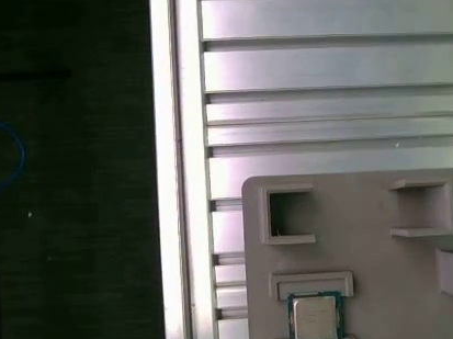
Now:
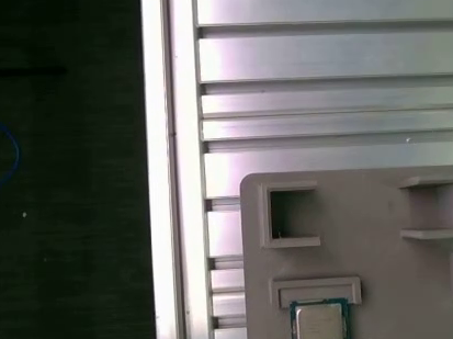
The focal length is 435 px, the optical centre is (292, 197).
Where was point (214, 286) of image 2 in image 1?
[218, 281]
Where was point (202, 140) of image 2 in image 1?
[207, 146]
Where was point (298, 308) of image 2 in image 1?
[295, 300]
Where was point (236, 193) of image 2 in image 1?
[238, 195]
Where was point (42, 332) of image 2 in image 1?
[47, 330]
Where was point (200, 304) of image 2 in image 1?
[205, 297]
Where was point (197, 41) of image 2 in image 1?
[203, 54]
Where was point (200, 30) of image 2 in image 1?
[204, 44]
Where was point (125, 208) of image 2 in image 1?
[129, 208]
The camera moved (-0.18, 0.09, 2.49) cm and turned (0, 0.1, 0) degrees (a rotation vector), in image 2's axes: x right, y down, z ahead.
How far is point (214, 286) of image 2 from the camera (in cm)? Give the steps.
Same point in image 1: (218, 281)
Lens distortion: small
Without the rotation = (218, 281) rotated by (0, -0.1, 0) degrees = (217, 281)
Disparity in y = 281 − 286 = -5 px, too small to triangulate
Depth ≈ 29.6 cm
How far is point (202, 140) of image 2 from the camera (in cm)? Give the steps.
Same point in image 1: (207, 146)
Lens distortion: small
Without the rotation = (207, 146) rotated by (0, -0.1, 0) degrees = (206, 146)
Disparity in y = 146 − 140 = 6 px, too small to triangulate
Depth ≈ 30.0 cm
